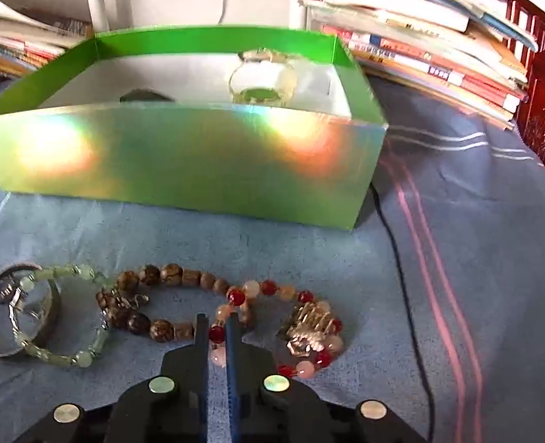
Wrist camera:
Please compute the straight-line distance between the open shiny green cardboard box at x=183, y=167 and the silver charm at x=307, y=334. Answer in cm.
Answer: About 10.7 cm
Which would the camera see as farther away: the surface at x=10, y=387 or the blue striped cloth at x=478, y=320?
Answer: The blue striped cloth at x=478, y=320
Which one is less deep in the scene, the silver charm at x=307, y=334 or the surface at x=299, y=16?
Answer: The silver charm at x=307, y=334
